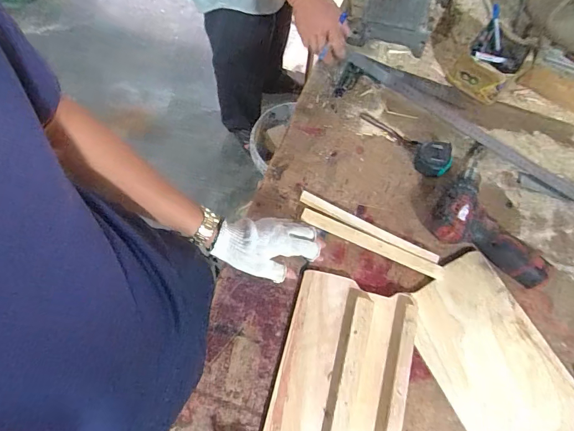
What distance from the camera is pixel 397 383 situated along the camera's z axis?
20.97 inches

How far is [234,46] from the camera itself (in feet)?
3.744

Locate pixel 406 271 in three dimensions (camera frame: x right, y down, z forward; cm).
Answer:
(19.8, 9.3, 62.2)

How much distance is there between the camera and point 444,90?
2.451ft

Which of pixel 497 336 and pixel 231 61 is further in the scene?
pixel 231 61

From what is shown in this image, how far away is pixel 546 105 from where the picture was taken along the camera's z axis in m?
0.726

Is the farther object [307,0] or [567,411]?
[307,0]

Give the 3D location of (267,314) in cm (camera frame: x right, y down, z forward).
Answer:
(-3.1, 15.7, 59.4)

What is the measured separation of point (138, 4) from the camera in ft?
5.826

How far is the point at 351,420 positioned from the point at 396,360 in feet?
0.344

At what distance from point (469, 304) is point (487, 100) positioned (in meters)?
0.397

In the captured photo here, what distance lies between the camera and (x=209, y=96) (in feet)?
5.136

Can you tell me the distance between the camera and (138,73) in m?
1.660

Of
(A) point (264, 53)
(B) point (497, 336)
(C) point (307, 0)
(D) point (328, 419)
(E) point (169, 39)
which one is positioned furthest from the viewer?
(E) point (169, 39)

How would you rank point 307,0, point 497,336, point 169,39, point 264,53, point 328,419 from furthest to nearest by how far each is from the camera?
point 169,39 → point 264,53 → point 307,0 → point 497,336 → point 328,419

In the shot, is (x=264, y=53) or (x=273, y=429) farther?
(x=264, y=53)

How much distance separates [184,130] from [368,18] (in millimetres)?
1001

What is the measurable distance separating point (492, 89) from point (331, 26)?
321mm

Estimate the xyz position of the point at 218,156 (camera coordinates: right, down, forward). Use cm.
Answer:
(-27.9, -23.8, 152.4)

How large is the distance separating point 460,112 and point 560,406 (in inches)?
20.13

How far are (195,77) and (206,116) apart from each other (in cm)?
20.2

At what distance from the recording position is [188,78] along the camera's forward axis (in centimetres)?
161.6

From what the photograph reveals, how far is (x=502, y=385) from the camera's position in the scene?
0.557 metres
